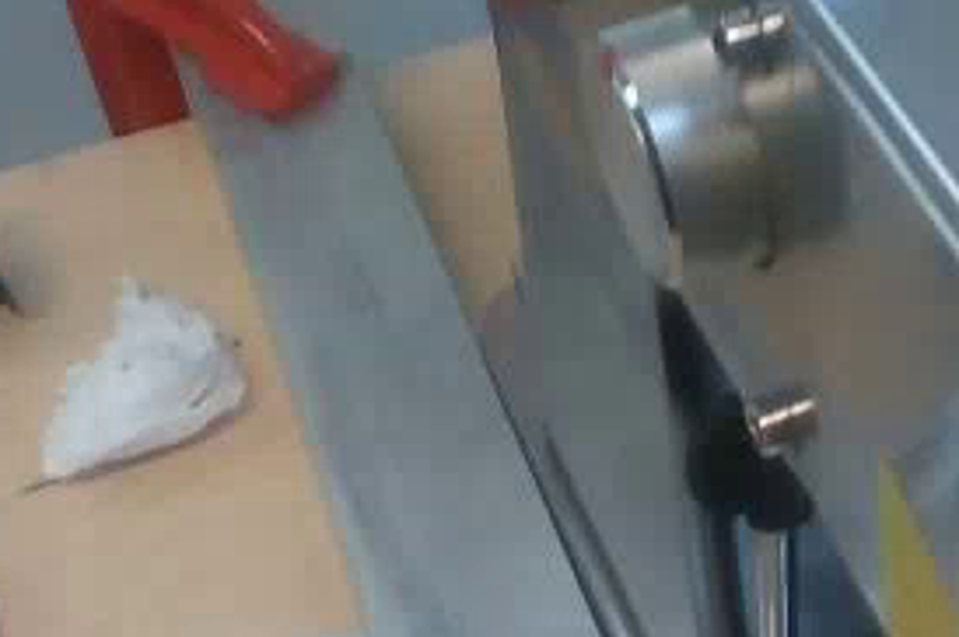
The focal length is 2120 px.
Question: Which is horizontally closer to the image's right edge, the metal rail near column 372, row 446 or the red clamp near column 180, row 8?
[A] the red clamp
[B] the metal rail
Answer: B

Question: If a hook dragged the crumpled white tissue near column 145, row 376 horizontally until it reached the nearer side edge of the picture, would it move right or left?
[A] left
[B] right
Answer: A

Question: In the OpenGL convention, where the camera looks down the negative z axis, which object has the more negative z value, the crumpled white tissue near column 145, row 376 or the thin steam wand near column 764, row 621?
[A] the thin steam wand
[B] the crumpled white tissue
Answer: B

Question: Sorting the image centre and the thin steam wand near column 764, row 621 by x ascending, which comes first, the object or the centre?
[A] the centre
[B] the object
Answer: A

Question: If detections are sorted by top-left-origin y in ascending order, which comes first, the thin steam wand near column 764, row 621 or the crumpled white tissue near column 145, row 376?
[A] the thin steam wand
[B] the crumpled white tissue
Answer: B

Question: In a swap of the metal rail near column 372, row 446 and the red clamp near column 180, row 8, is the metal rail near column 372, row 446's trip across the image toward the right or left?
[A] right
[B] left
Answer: B

